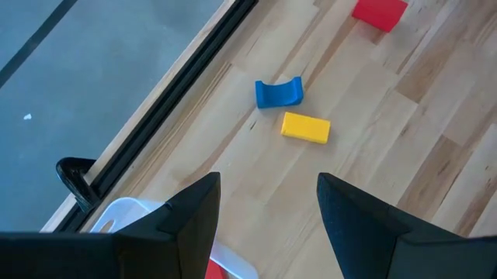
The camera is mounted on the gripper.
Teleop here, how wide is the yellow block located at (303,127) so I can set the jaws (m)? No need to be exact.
The estimated width of the yellow block located at (303,127) is 0.03 m.
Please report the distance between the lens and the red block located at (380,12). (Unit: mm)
Relative to the camera, the red block located at (380,12) sits at a depth of 335 mm.
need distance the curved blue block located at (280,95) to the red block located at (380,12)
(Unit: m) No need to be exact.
The curved blue block located at (280,95) and the red block located at (380,12) sit about 0.17 m from each other.
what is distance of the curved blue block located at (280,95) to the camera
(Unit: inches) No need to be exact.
The distance from the camera to the curved blue block located at (280,95) is 14 in.
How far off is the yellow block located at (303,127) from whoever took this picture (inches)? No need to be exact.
The estimated depth of the yellow block located at (303,127) from the camera is 13 in.
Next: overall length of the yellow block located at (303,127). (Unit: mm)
Tip to tip, the yellow block located at (303,127) measures about 62 mm.
